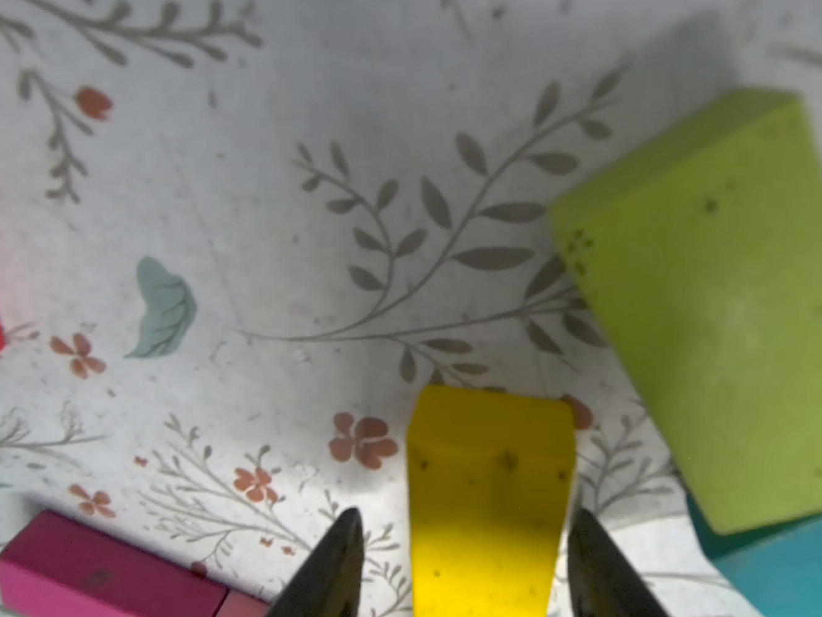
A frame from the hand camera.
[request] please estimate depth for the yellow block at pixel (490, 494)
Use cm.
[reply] 7.4
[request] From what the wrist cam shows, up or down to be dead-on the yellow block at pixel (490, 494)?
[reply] up
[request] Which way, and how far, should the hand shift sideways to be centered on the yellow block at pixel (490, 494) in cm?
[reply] right by 0.3
